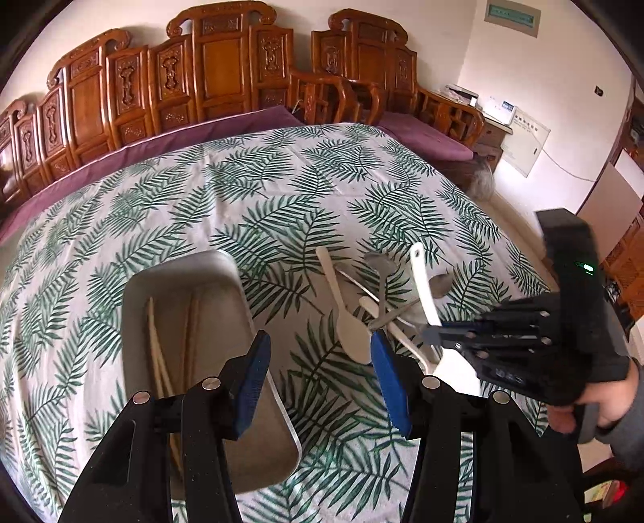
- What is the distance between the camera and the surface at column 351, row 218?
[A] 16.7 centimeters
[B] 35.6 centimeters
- [B] 35.6 centimeters
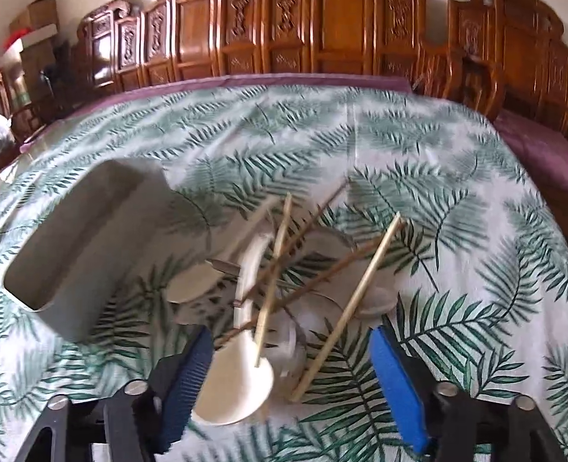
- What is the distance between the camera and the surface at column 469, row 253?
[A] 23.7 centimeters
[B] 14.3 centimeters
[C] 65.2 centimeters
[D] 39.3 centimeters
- [A] 23.7 centimeters
